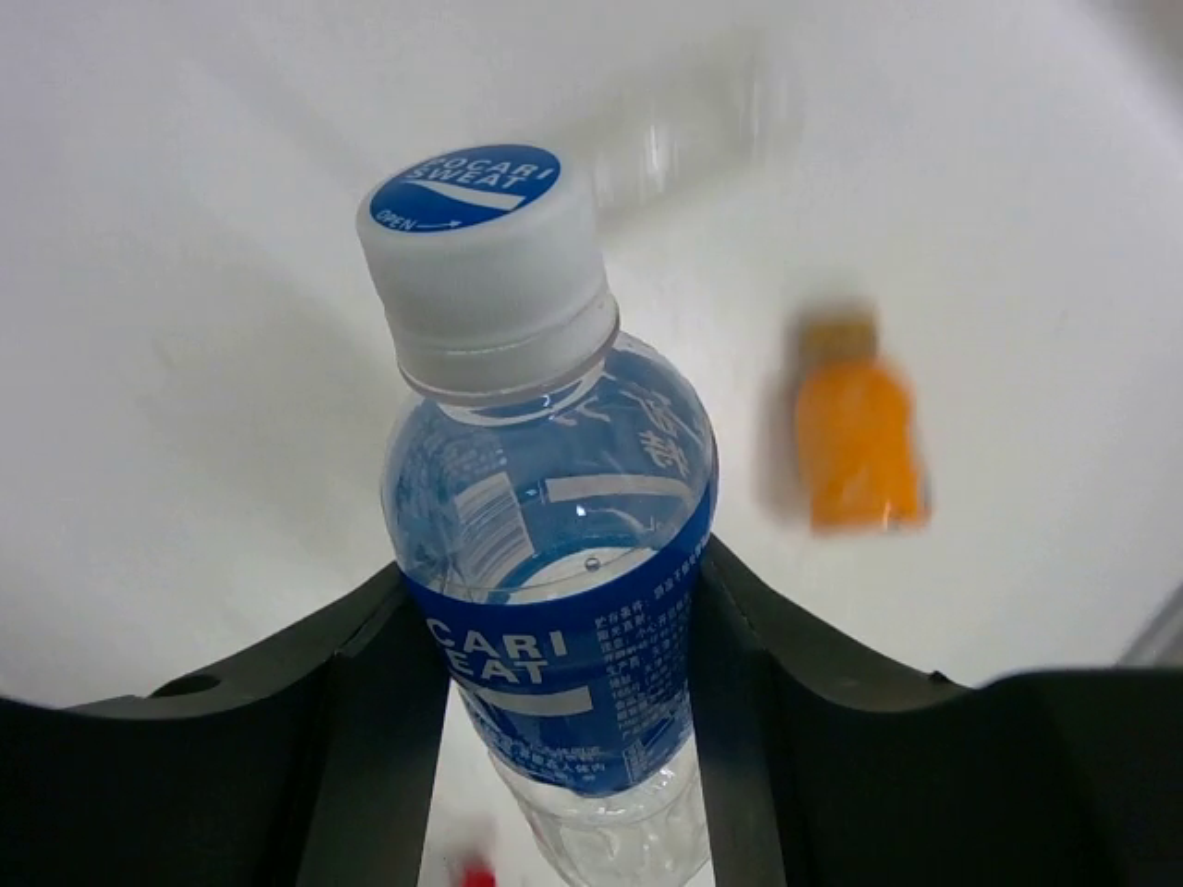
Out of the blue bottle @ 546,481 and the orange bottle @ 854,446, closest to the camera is the blue bottle.
